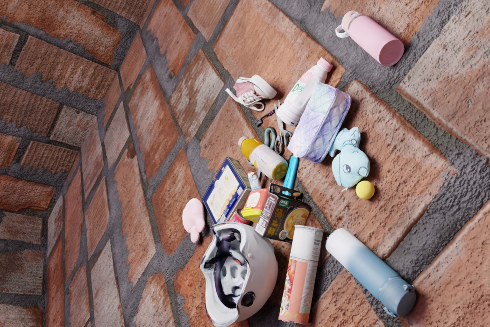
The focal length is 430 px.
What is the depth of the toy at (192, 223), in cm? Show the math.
Opposite edges: (193, 198), (196, 243)
Actual size across the view ≈ 15.6 cm
Size in pixels = √((196 - 193)² + (243 - 198)²) = 45 px
Distance from the camera = focal length · actual size / size in pixels = 430 · 15.6 / 45 = 149.1 cm
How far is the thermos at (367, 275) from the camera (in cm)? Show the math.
Opposite edges: (327, 237), (412, 309)
Actual size across the view ≈ 22.1 cm
Size in pixels = √((412 - 327)² + (309 - 237)²) = 111 px
Distance from the camera = focal length · actual size / size in pixels = 430 · 22.1 / 111 = 85.6 cm
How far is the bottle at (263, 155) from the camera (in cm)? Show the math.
Opposite edges: (238, 139), (285, 174)
Actual size across the view ≈ 16.5 cm
Size in pixels = √((285 - 238)² + (174 - 139)²) = 59 px
Distance from the camera = focal length · actual size / size in pixels = 430 · 16.5 / 59 = 120.3 cm
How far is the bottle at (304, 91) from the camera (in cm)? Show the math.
Opposite edges: (326, 60), (283, 121)
Actual size across the view ≈ 20.3 cm
Size in pixels = √((326 - 283)² + (121 - 60)²) = 75 px
Distance from the camera = focal length · actual size / size in pixels = 430 · 20.3 / 75 = 116.4 cm
